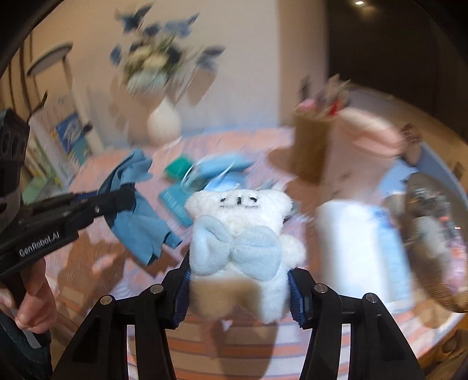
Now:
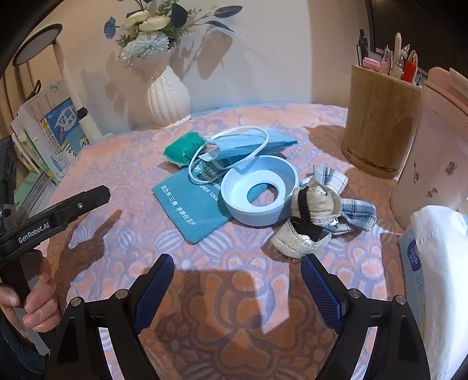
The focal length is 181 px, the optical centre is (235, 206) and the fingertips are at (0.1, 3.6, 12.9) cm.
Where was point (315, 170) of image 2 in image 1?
[263, 182]
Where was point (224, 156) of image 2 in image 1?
[205, 175]
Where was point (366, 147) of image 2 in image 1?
[302, 165]
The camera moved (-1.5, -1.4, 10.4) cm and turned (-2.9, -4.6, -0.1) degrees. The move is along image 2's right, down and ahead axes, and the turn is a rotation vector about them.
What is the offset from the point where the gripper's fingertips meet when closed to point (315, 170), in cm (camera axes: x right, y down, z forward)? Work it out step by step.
Match in image 1: (263, 182)
Lens distortion: too large to triangulate
Depth by eye ≈ 16.0 cm
Right of the camera ≈ 7.7 cm
Down from the camera ≈ -3.4 cm
From the fingertips = (right, down, depth) − fingertips = (7.7, -3.4, 16.0) − (0.1, 3.6, 12.9) = (7.6, -7.0, 3.1) cm
Would the fingertips close on that exact spot? no
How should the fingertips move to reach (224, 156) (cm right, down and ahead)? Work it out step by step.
Match in image 1: (205, 175)
Lens distortion: small
Without the rotation = (205, 175) rotated by (2.9, 4.6, 0.1) degrees = (220, 166)
Shift in y = 166 − 156 = 10 px
Pixels from centre = 166 − 206 = -40 px
Depth = (focal length × move down − pixels from centre × move ahead) / shift = (181 × (-1.4) − (-40) × 10.4) / 10 = (-253.4 − (-416)) / 10 = 162.6 / 10 = 16.3 cm
Right of the camera ≈ -1.1 cm
Down from the camera ≈ -4.7 cm
From the fingertips = (right, down, depth) − fingertips = (-1.1, -4.7, 16.3) − (0.1, 3.6, 12.9) = (-1.2, -8.3, 3.4) cm
Would the fingertips close on that exact spot? no
